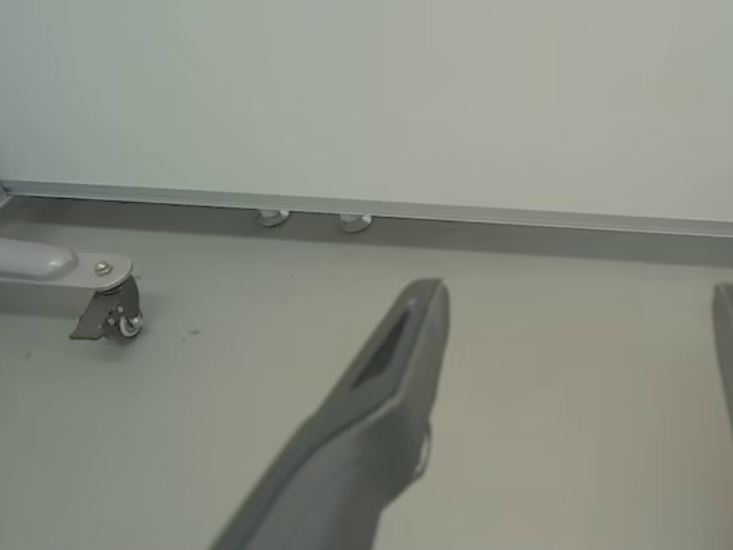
1. Does point (422, 203) fall at a range of less than 10 inches from the camera? Answer yes or no.
No
2. Estimate the distance from the camera to point (392, 386). In inches, please.
3.6 inches
3. Which of these is closer to the viewer: point (584, 126) or point (358, 397)?
Point (358, 397)
4. How far back from the lens is point (197, 412) in inches?
25.9 inches
5. checking depth order, point (436, 29) or point (111, 129) nearer the camera?
Point (436, 29)
6. Based on this photo, what's the distance between point (358, 397) and point (111, 129) in inches?
28.5 inches
